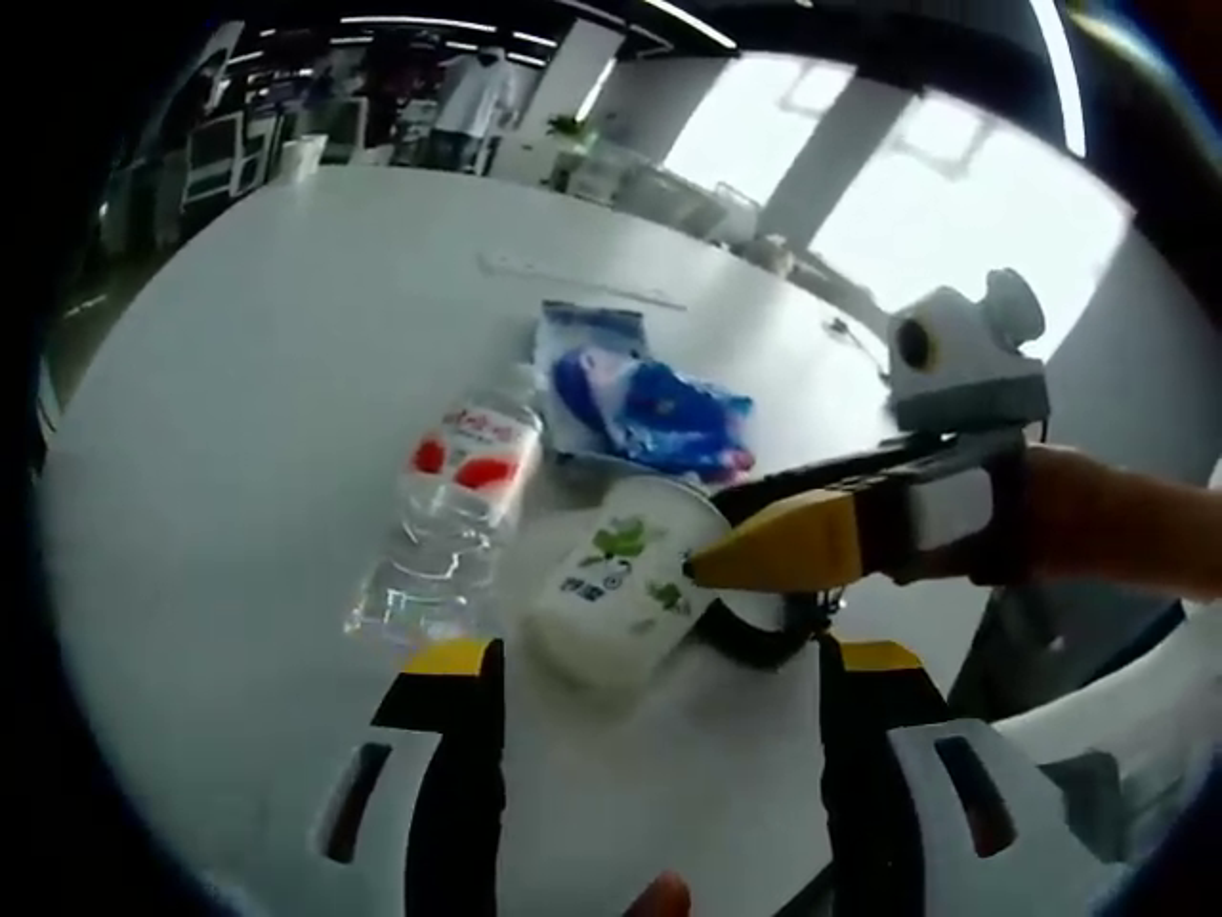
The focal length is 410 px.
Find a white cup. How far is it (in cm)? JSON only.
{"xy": [608, 597], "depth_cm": 13.8}
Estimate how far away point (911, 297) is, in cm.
193.6
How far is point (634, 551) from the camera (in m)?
0.152
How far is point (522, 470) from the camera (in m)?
0.164
